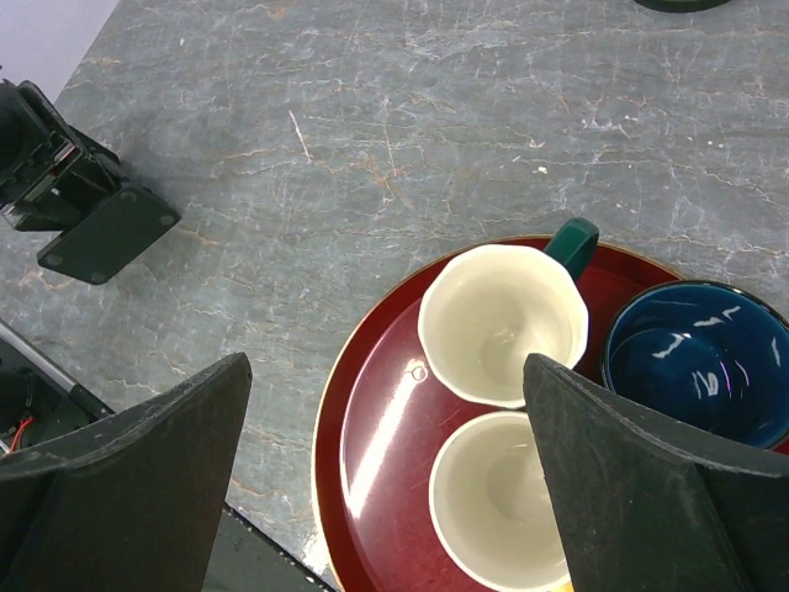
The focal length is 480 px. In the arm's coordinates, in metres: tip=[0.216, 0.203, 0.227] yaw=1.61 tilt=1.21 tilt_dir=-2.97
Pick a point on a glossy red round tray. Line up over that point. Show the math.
Glossy red round tray: pixel (387, 416)
Where the gripper would land: (483, 415)
Error right in the picture ≈ -0.070 m
Error up in the picture ≈ 0.002 m
Picture right, in the arm's axes = (cos(yaw), sin(yaw)) = (cos(1.61), sin(1.61)) = (-0.039, 0.999)
Picture up, in the arm's axes = (-sin(yaw), cos(yaw)) = (-0.999, -0.039)
Move = error right × picture right + error up × picture up = -0.070 × (-0.039, 0.999) + 0.002 × (-0.999, -0.039) = (0.001, -0.070) m
Goal = tip + move = (0.216, 0.203) + (0.001, -0.070) = (0.217, 0.133) m
Distance to move = √(0.001² + (-0.070)²) = 0.070 m
Lined up already (within 0.02 m)? 0.070 ≥ 0.02, so no
